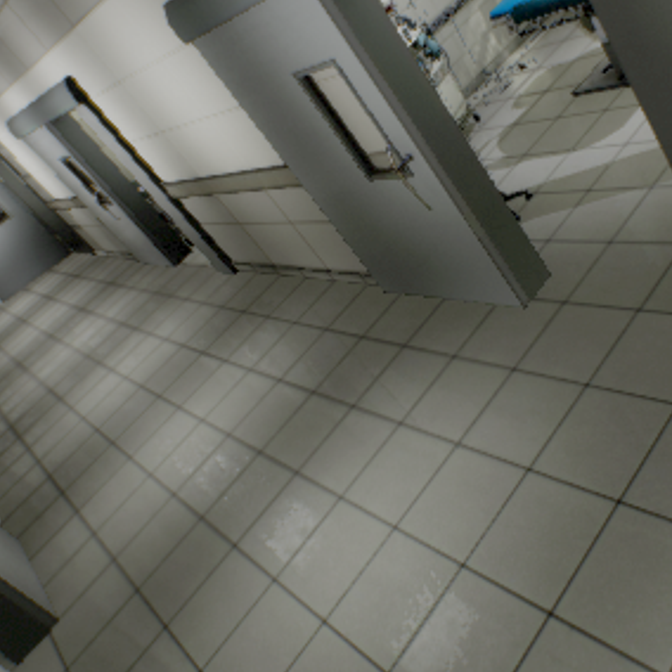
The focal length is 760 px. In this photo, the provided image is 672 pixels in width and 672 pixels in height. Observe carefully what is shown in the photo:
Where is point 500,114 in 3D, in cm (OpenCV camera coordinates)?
(154, -206, 671)

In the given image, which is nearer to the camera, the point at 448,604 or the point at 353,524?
the point at 448,604

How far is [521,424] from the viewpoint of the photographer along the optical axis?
11.7ft

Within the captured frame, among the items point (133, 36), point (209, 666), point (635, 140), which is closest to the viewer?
point (209, 666)

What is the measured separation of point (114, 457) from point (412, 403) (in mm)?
2969

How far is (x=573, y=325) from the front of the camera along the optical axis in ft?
12.7

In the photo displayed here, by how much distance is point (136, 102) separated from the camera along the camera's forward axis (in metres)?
6.29

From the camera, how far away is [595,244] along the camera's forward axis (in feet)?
14.0

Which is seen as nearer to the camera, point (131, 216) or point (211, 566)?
point (211, 566)

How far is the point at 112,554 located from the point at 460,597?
280 cm

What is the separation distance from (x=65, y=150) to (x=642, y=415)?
294 inches

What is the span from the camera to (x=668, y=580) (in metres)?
2.56

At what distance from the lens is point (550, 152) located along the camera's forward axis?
18.1ft

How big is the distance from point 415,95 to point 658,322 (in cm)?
164

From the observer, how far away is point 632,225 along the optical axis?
4.15m

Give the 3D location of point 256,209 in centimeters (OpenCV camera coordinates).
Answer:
(-61, -106, 624)

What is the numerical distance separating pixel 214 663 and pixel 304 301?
3092 millimetres

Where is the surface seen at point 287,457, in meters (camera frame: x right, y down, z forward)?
(-0.26, 0.70, 4.68)

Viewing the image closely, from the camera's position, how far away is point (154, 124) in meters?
6.36

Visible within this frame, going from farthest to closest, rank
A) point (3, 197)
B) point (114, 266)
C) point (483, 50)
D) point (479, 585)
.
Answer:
1. point (3, 197)
2. point (114, 266)
3. point (483, 50)
4. point (479, 585)

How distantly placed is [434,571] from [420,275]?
2100 mm

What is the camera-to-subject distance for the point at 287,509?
4295mm

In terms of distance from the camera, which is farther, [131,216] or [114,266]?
[114,266]
